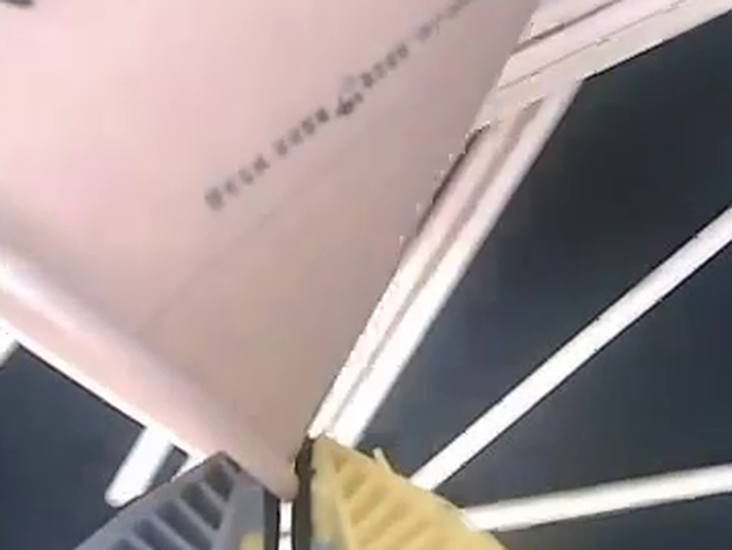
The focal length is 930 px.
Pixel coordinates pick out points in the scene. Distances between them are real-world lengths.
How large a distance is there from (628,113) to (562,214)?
0.090 ft

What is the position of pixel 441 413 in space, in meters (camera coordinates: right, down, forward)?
(0.019, 0.034, 0.230)

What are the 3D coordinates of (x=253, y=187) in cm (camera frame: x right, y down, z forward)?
(-1.3, -1.0, 10.7)

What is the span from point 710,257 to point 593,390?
42mm

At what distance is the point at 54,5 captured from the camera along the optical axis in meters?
0.102

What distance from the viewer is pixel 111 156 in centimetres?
9.8

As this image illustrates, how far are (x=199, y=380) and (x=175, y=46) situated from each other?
37 millimetres

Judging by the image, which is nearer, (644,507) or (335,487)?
(335,487)

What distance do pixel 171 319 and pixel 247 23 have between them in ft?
0.116

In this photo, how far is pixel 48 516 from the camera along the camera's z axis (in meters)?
0.242

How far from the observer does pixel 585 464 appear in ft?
0.748

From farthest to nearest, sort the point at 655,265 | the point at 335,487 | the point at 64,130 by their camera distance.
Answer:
the point at 655,265 → the point at 335,487 → the point at 64,130

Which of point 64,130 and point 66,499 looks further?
point 66,499

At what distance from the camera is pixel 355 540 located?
0.109m

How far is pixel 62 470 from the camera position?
0.788 feet

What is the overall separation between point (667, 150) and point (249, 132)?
0.141 meters

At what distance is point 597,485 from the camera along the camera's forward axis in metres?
0.228

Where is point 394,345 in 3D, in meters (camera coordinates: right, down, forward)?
(0.007, 0.018, 0.230)

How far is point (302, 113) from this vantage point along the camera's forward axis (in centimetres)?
11.1

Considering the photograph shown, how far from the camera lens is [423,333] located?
0.751 ft

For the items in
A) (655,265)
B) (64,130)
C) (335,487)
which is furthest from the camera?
(655,265)

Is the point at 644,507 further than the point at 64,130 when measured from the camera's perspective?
Yes

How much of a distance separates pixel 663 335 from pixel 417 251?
63mm
